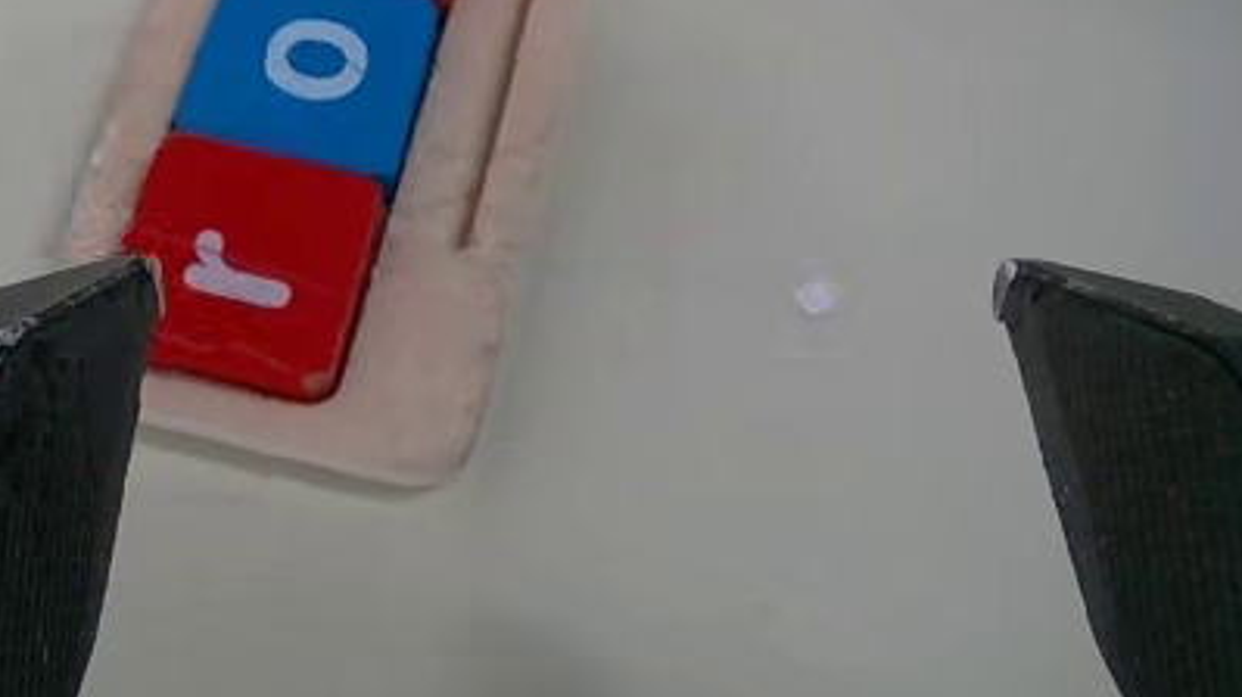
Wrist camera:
Set the gripper width for the red tile at [259, 238]: how wide is it? Use a full sentence. -> The width across the red tile at [259, 238] works out to 0.03 meters.
how far between the red tile at [259, 238] and the blue block at [315, 60]
Use a full sentence. -> The real-world distance between the red tile at [259, 238] and the blue block at [315, 60] is approximately 0.03 meters.
